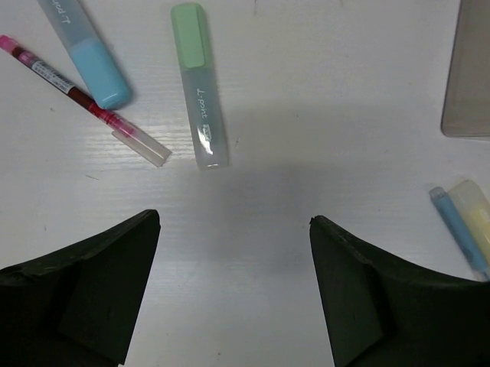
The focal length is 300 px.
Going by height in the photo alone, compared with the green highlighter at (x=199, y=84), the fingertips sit lower.
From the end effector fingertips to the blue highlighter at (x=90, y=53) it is 15.5 cm.
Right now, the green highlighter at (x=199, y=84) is 11.9 cm from the gripper tips.
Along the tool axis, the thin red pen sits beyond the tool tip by 10.2 cm.
